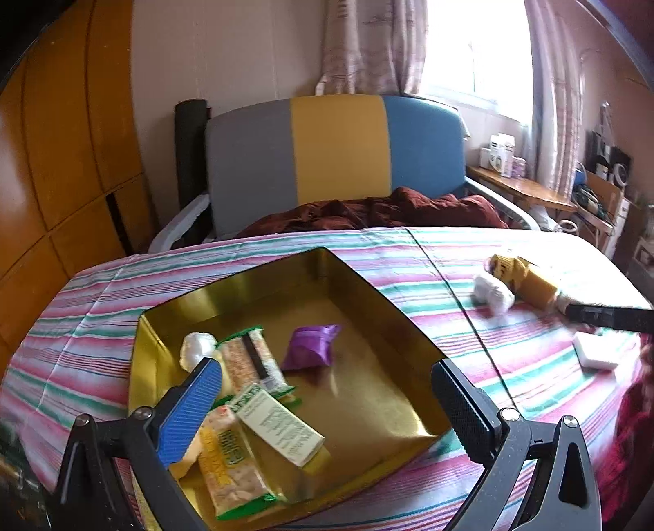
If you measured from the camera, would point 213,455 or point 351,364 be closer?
point 213,455
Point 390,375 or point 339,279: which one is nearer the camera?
point 390,375
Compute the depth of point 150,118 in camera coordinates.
87.0 centimeters
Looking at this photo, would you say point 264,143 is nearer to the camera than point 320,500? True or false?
false
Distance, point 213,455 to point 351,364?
16.3 centimeters
